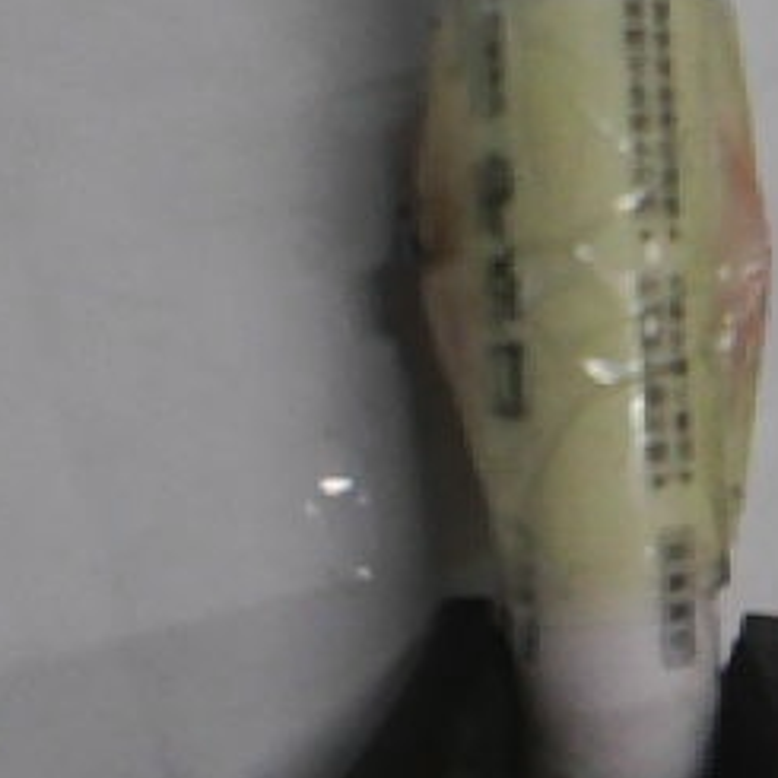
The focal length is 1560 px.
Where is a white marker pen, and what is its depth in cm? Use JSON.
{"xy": [595, 227], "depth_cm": 9.9}
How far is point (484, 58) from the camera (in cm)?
10.1
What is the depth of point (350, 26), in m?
0.129
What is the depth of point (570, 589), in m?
0.100
